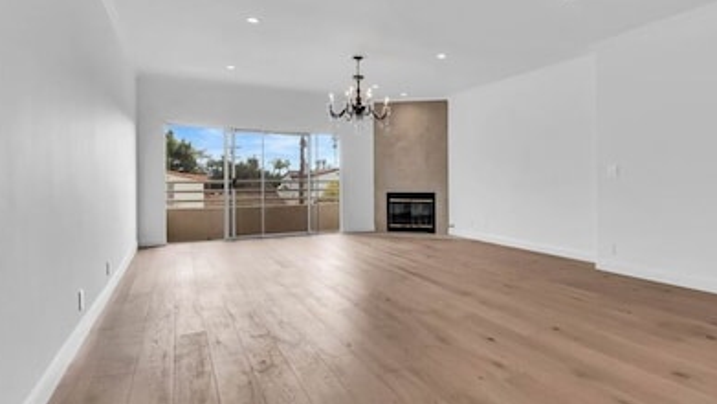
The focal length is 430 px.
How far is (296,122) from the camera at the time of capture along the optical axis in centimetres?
865

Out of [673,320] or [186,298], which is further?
[186,298]

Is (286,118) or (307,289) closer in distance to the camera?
(307,289)

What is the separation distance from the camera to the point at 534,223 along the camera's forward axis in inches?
247

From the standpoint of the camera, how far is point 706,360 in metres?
2.24

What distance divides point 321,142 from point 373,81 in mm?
2171

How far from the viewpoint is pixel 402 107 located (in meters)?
8.78

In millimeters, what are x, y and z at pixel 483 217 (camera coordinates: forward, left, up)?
(7442, -2315, -269)

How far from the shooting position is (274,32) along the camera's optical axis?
4959 millimetres

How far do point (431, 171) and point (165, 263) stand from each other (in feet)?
15.7

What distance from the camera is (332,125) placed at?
8.81 meters

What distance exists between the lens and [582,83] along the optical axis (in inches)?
208

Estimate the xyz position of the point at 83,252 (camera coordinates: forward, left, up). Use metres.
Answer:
(3.43, 1.82, -0.33)

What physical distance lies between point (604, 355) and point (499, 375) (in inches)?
29.1

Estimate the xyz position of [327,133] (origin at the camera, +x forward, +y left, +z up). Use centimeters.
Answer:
(886, 50, 142)

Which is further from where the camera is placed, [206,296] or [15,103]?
[206,296]

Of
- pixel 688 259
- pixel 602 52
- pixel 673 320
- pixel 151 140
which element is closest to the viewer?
pixel 673 320

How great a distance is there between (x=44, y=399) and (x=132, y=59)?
5173mm

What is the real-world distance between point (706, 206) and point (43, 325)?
16.6ft

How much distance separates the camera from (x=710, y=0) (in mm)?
3327

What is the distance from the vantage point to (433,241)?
298 inches

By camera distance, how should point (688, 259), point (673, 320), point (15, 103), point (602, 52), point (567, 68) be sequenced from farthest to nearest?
1. point (567, 68)
2. point (602, 52)
3. point (688, 259)
4. point (673, 320)
5. point (15, 103)

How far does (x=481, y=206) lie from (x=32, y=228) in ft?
20.9
